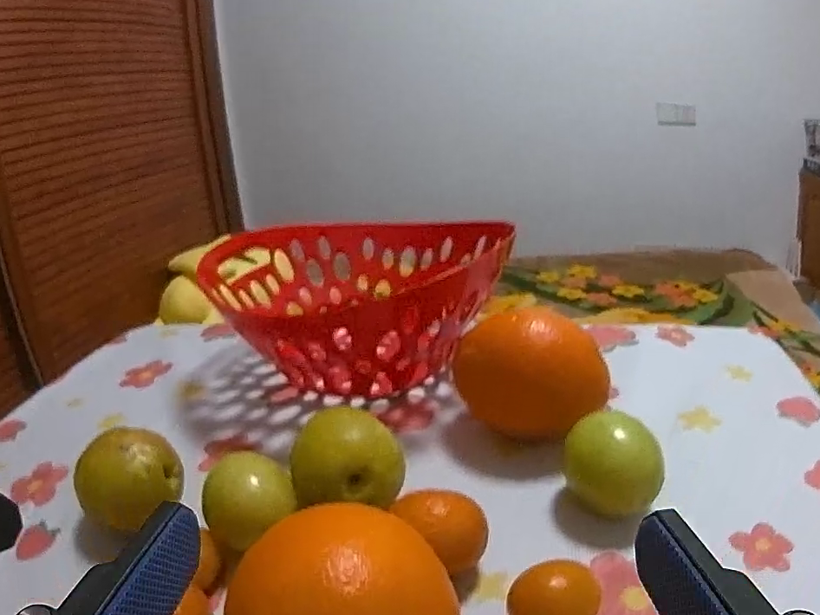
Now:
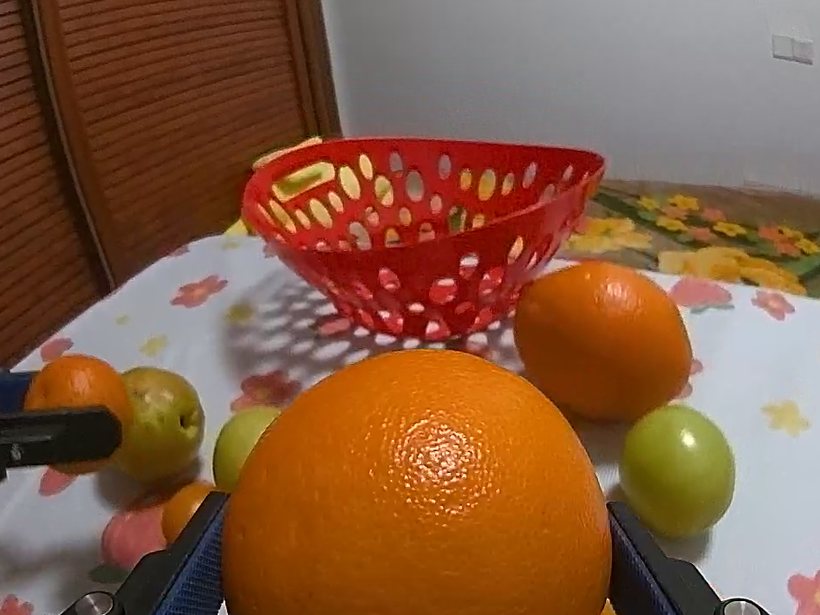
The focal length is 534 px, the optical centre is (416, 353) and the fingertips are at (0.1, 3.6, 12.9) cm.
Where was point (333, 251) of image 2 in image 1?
[284, 319]
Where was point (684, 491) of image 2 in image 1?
[623, 473]
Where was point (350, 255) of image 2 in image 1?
[300, 321]
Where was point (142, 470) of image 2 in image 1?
[130, 521]
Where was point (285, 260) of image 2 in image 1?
[239, 332]
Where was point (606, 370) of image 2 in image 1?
[538, 394]
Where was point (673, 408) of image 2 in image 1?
[600, 412]
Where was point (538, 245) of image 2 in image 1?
[466, 301]
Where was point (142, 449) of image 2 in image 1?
[132, 499]
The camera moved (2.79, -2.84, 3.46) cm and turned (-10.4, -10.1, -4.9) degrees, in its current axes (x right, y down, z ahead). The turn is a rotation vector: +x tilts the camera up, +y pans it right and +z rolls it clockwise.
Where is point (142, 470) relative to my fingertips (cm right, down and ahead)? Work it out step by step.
Match in image 1: (130, 521)
Lens distortion: too large to triangulate
Depth: about 23.4 cm
Right of the camera: about -13.5 cm
Down from the camera: about 5.8 cm
Offset = (right, down, depth) - fingertips = (-13.5, 5.8, 23.4) - (0.1, 3.6, 12.9) = (-13.6, 2.2, 10.5) cm
Would closing now pinch that exact spot? no
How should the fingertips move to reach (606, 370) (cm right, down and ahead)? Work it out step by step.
Match in image 1: (538, 394)
Lens distortion: small
Without the rotation = (538, 394) rotated by (10.4, 10.1, 4.9) degrees = (643, 311)
Shift in y = 311 - 370 = -59 px
Pixels from centre = 311 - 353 = -42 px
Depth = (focal length * move down - pixels from centre * move ahead) / shift = (534 * (-2.84) - (-42) * 3.46) / (-59) = (-1516.56 - (-145.32)) / (-59) = -1371.24 / (-59) = 23.2 cm
Right of the camera: about 8.6 cm
Down from the camera: about 0.8 cm
Offset = (right, down, depth) - fingertips = (8.6, 0.8, 23.2) - (0.1, 3.6, 12.9) = (8.5, -2.8, 10.3) cm
Would closing now pinch that exact spot? no
